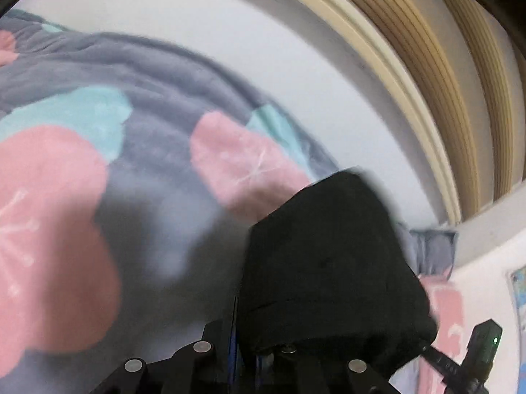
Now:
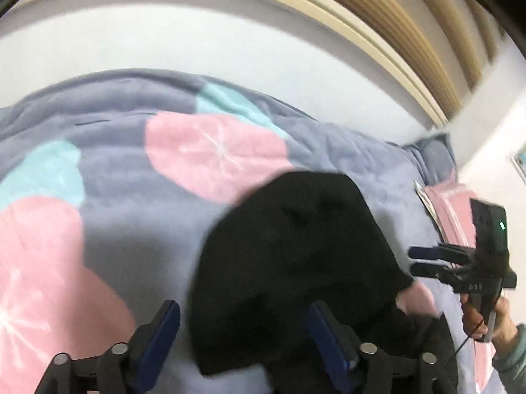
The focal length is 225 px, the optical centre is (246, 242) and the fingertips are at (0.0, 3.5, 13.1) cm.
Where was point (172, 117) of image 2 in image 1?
[226, 120]
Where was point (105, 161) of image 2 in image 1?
[150, 131]
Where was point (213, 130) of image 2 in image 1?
[255, 150]
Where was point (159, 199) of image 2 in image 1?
[185, 191]
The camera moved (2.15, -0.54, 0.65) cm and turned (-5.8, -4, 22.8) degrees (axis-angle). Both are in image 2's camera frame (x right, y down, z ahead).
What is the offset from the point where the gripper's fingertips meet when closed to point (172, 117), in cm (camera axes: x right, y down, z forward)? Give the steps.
Match in image 1: (226, 120)
Lens distortion: too large to triangulate
Depth by eye ≈ 26.6 cm
Right of the camera ≈ -10.3 cm
Down from the camera ≈ -17.4 cm
Offset = (right, down, depth) - fingertips = (-10.3, -17.4, 26.6) - (0.0, 3.5, 13.1) = (-10.3, -20.9, 13.5) cm
Would closing now pinch that exact spot? no
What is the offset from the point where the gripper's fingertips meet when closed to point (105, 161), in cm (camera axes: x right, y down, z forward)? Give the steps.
Match in image 1: (150, 131)
Lens distortion: too large to triangulate
Depth by eye ≈ 20.2 cm
Right of the camera ≈ -15.7 cm
Down from the camera ≈ -9.0 cm
Offset = (right, down, depth) - fingertips = (-15.7, -9.0, 20.2) - (0.0, 3.5, 13.1) = (-15.7, -12.5, 7.1) cm
Would closing now pinch that exact spot? no
